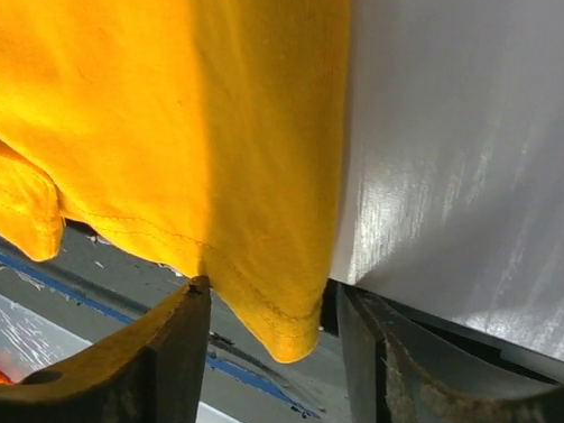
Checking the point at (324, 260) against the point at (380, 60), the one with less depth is the point at (380, 60).
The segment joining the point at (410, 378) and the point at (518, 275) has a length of 4.6 centimeters.
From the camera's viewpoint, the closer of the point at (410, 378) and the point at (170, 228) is the point at (410, 378).
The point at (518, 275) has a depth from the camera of 10.3 centimeters.
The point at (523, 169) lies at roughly 8.6 centimeters from the camera.
